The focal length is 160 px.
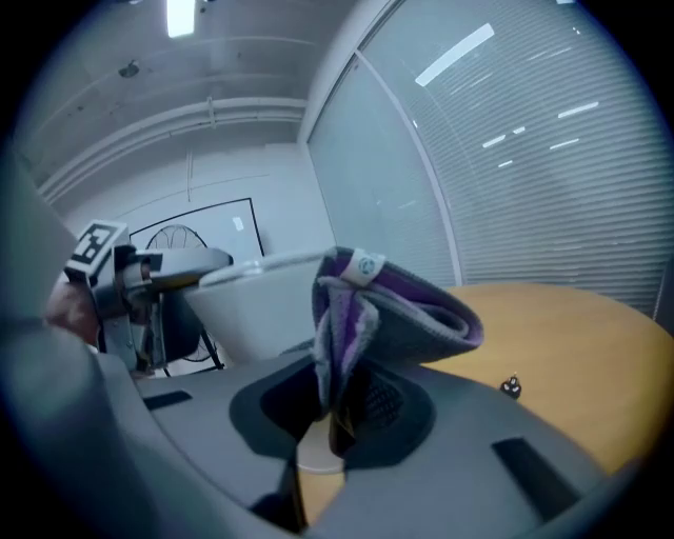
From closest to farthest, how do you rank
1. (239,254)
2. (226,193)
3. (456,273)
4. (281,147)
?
(456,273)
(239,254)
(226,193)
(281,147)

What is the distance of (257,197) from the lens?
1583 millimetres

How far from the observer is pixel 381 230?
1025mm

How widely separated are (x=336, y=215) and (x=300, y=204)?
0.525m

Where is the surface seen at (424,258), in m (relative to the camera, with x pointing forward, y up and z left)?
(0.795, 0.054, -0.466)

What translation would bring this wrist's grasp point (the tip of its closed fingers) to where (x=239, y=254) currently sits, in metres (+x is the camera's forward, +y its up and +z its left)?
(1.140, 0.177, 0.849)

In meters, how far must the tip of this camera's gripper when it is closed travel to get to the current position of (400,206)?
0.913

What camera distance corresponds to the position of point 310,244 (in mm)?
1708

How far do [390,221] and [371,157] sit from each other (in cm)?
45.0

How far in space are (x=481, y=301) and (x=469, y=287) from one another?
168 mm

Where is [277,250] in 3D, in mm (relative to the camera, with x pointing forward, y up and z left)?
(1616, 196, 645)

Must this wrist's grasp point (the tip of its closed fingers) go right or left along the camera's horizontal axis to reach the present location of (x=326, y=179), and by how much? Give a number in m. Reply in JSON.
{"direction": "left", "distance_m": 0.107}

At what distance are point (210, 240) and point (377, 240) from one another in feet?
4.530

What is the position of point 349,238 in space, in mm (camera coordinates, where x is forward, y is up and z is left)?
(1410, 271, -96)

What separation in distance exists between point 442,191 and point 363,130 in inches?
27.93

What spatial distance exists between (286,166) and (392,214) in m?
1.578

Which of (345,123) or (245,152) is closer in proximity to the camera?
(345,123)

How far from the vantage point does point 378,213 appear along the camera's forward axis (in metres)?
1.007

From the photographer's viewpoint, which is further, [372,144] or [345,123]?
[345,123]

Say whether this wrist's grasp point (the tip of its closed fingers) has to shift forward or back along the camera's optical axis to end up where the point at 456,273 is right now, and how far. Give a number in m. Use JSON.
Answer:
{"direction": "forward", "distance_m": 0.540}

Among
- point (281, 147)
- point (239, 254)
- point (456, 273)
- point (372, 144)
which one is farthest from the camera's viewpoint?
point (281, 147)

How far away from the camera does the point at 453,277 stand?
67.2 cm

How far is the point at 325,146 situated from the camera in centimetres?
130.8

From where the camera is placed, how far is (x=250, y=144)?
1594 millimetres

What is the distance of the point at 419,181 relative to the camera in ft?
2.266

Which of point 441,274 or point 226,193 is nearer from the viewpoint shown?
point 441,274

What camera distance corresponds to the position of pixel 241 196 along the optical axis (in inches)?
59.85
